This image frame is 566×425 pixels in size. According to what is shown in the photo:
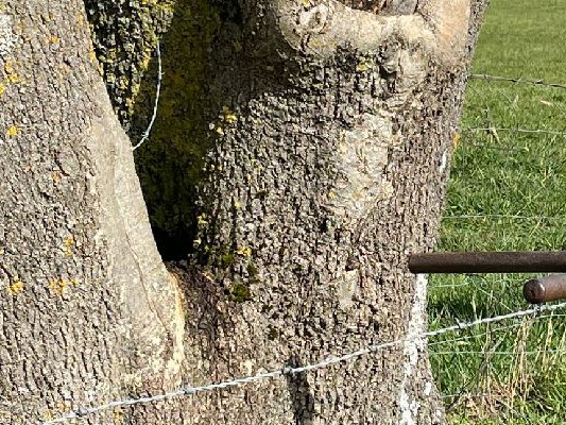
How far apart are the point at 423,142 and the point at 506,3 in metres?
33.2

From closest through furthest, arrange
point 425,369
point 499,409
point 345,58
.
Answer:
point 345,58, point 425,369, point 499,409

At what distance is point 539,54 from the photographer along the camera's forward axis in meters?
23.2

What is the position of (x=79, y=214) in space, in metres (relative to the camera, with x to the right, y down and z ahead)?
(-0.30, 0.00, 2.55)

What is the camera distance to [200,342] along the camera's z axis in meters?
2.87

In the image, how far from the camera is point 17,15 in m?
2.44

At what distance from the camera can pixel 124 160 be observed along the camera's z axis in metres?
2.66

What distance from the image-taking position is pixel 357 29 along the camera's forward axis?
2652 millimetres

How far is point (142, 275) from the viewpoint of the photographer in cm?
270

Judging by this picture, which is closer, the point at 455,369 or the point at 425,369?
the point at 425,369

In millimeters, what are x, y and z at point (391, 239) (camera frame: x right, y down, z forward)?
(185, 46, 2891)

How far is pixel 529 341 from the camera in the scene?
4.81m

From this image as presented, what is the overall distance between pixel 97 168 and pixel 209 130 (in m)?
0.28

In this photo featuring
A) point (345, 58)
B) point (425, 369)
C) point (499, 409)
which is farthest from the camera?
point (499, 409)

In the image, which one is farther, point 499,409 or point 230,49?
point 499,409

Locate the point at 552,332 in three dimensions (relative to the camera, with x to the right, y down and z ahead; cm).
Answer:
(78, 34, 484)

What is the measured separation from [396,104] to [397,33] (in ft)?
0.44

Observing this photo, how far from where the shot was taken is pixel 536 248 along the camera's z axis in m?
6.50

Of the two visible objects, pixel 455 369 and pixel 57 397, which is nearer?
pixel 57 397

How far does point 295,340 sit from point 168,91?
47 centimetres

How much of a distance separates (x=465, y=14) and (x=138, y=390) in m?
0.81

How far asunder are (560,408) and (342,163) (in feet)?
6.02

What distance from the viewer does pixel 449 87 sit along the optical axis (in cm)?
287
